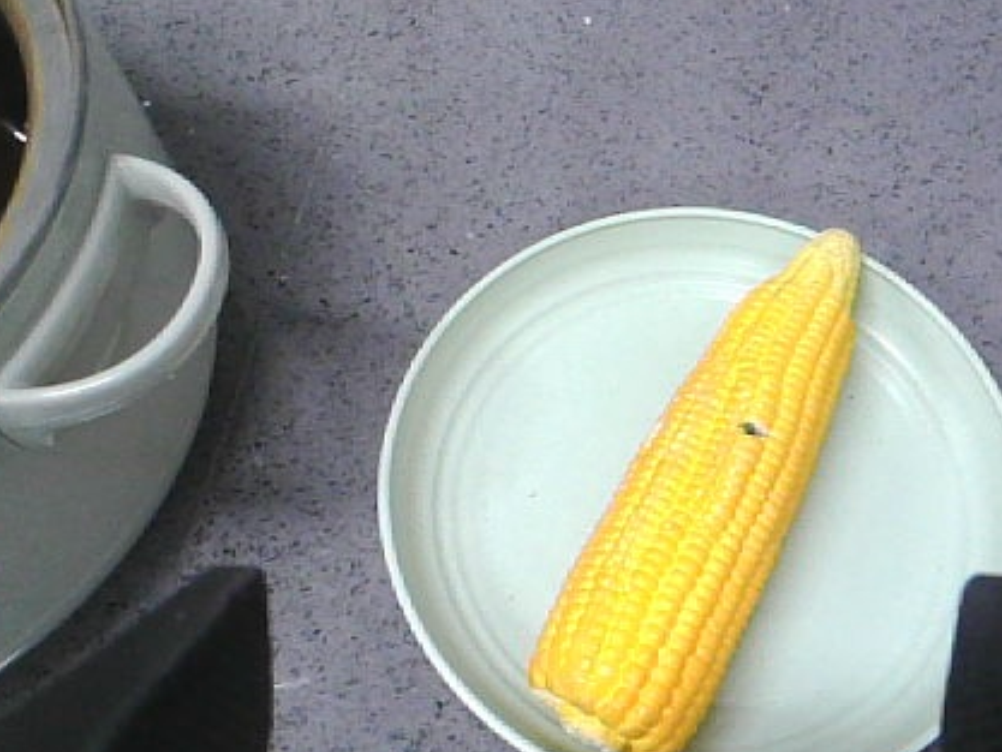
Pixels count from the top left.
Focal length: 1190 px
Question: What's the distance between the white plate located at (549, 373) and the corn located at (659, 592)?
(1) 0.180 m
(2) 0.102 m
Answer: 2

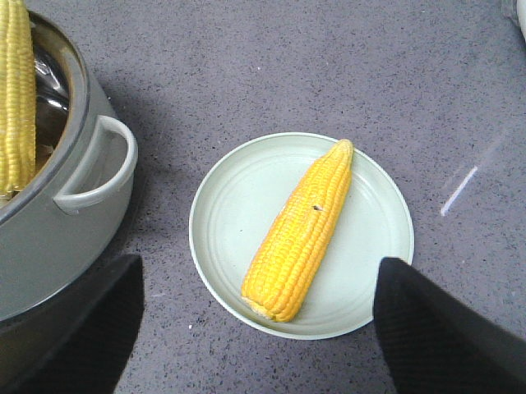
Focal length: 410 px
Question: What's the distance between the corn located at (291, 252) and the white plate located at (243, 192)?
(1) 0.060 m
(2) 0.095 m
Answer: 2

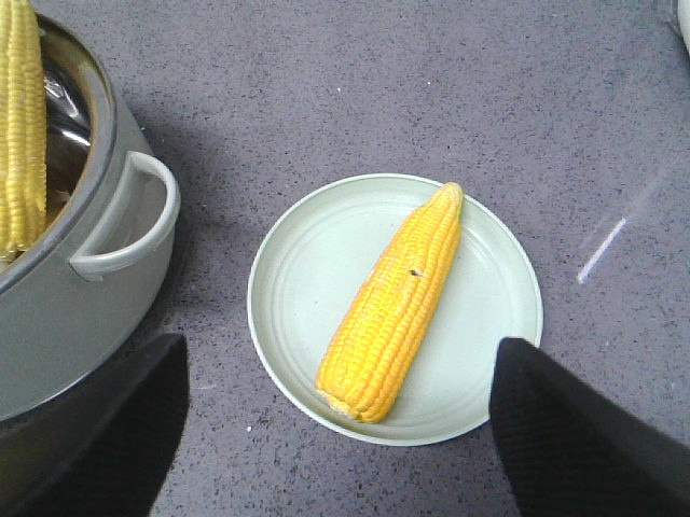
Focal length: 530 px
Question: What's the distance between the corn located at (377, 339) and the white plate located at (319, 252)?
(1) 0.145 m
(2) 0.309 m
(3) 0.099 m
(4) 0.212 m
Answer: 3

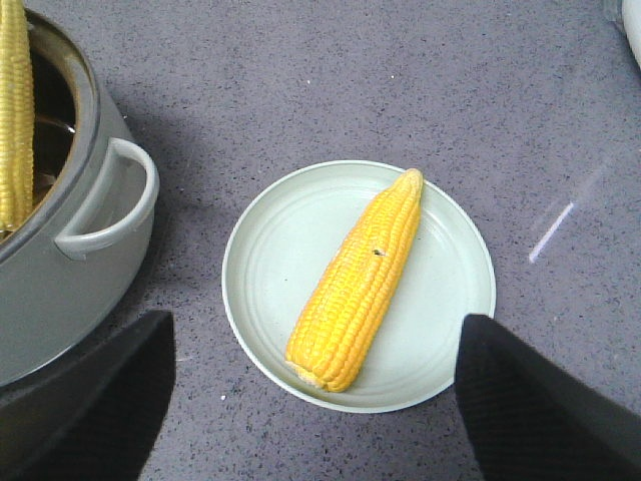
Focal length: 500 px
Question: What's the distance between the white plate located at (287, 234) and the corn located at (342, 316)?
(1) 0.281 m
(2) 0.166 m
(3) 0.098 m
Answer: 3

